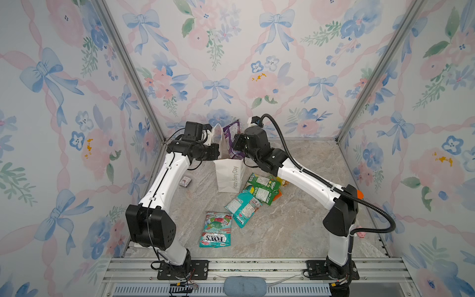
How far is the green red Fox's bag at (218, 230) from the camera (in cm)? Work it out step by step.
Actual span ~ 13.4 cm
Opposite edges: (203, 229), (232, 230)
Span in the image = sqrt((232 - 203)**2 + (230 - 229)**2) = 29 px
Focal length ~ 180 px
Distance = focal length * actual span / span in the image = 180 * 13.4 / 29 = 83.2 cm
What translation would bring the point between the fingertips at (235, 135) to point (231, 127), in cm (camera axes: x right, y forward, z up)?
-2.2, 3.8, 4.3
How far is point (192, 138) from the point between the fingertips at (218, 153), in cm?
22.1
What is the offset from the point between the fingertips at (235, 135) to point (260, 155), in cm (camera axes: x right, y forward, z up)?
8.6, -18.8, -8.9
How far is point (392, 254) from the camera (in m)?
0.841
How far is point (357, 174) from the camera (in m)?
1.090
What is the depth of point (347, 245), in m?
0.586
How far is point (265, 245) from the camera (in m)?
0.819
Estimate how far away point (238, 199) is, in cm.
91.5
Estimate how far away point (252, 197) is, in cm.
92.8
